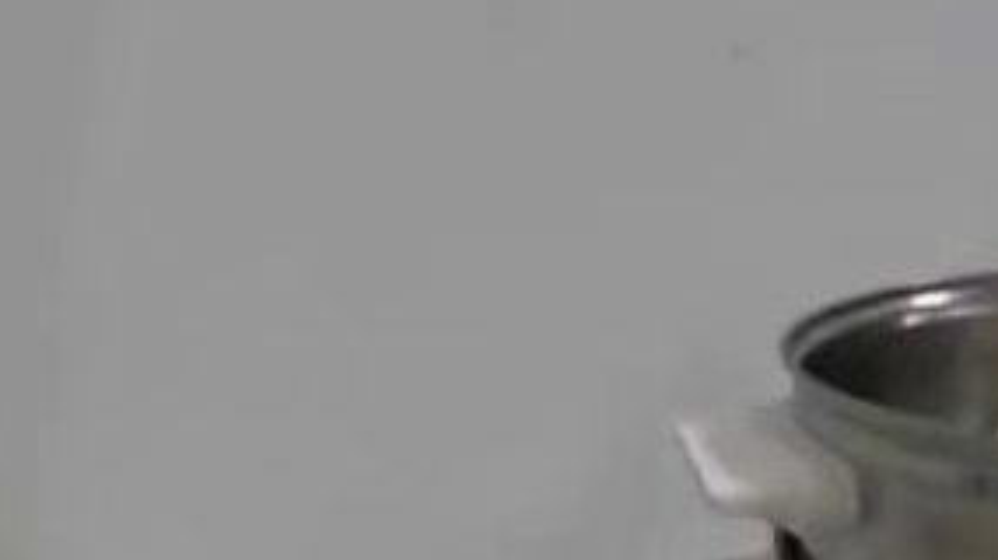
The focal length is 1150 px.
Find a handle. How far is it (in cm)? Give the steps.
Position in the image: (772, 477)
Endpoints: (697, 485), (838, 459)
Size in pixels = √((838 − 697)² + (485 − 459)²) = 143 px
Real size ≈ 4.3 cm
Depth = focal length × real size ÷ size in pixels = 1150 × 4.3 ÷ 143 = 34.6 cm
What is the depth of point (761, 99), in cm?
62.8
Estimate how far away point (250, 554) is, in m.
0.70
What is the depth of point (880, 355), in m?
0.46
